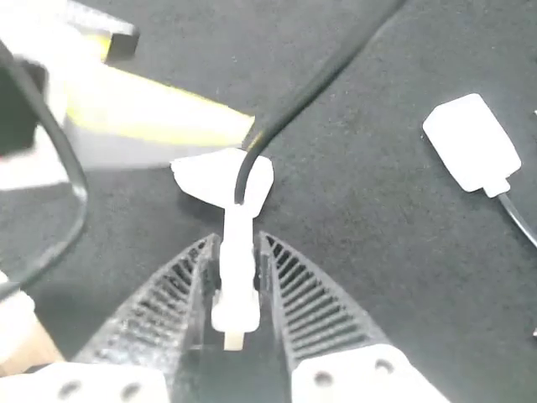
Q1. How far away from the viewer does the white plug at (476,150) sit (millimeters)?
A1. 211 mm

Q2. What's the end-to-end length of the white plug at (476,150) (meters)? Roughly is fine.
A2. 0.06 m

